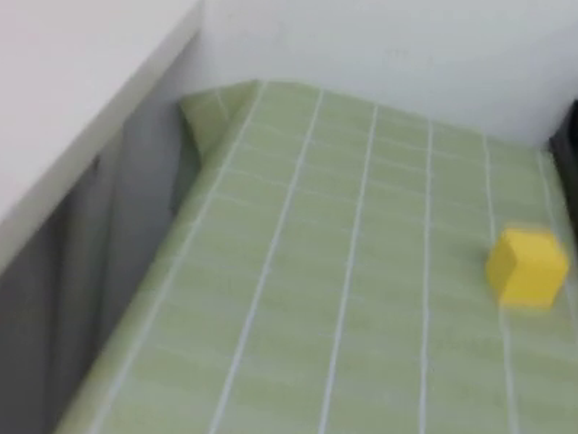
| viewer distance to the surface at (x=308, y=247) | 23 in |
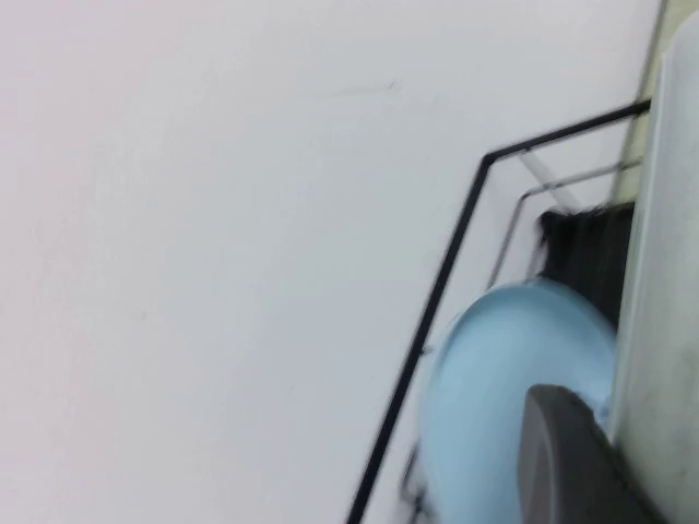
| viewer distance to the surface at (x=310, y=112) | 19 in |
